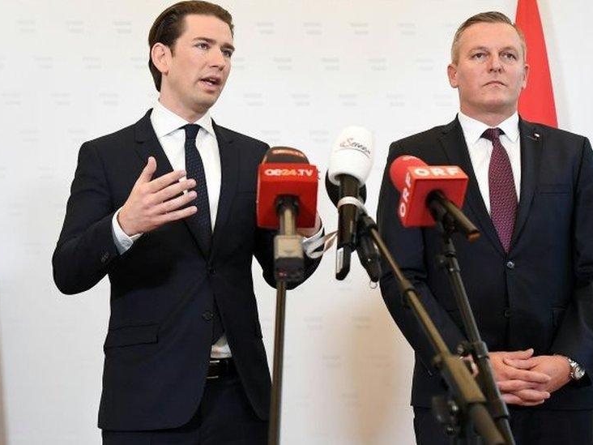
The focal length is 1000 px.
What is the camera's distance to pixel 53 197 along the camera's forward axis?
3.72m

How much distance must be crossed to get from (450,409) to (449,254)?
0.31 m

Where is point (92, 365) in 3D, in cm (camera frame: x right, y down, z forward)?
(-76, 53, 370)

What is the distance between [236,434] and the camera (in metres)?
2.38

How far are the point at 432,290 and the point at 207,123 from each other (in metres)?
0.74

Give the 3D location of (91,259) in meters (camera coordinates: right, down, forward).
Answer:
(-0.47, 0.09, 2.28)

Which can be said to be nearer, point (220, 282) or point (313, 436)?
point (220, 282)

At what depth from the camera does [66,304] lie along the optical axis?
370cm

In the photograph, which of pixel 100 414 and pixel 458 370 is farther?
pixel 100 414

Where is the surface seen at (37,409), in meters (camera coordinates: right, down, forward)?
(-0.96, 0.69, 3.69)

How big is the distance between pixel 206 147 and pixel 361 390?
1475mm

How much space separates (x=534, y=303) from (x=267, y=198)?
3.32 feet

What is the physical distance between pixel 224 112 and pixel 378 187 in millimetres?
651

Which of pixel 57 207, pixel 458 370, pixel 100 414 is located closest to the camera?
pixel 458 370

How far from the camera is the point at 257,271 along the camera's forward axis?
3755 millimetres

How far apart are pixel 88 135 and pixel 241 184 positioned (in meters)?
1.37

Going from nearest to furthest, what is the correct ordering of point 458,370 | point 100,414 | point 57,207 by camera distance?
point 458,370 < point 100,414 < point 57,207

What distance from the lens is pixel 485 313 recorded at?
258 cm

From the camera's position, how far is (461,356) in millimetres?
1783

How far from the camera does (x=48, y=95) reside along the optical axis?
148 inches

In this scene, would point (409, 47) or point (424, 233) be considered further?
point (409, 47)

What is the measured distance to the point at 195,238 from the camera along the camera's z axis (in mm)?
2436

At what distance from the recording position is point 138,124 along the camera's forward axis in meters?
2.62
